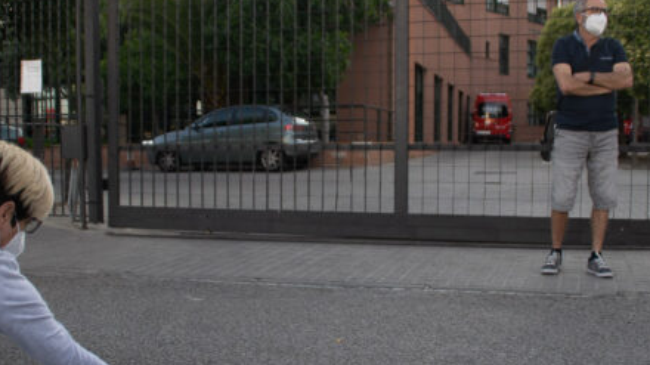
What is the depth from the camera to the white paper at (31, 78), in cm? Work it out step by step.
Edges: (32, 59), (32, 94)
Actual size across the line of sight ≈ 38.9 cm
Size in pixels = 94 - 59 = 35 px
Focal length ≈ 780 px
Depth = focal length · actual size / size in pixels = 780 · 38.9 / 35 = 866.9 cm
